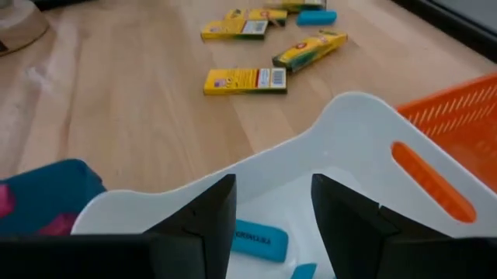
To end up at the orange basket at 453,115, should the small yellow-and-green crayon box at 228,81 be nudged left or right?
Right.

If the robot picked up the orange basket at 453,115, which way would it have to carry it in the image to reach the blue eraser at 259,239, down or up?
Down.

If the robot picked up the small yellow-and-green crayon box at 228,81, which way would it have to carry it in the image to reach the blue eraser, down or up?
Down.

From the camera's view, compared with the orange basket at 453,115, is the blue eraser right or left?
Left.

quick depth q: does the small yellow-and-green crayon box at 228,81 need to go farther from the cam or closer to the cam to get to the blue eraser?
Closer.

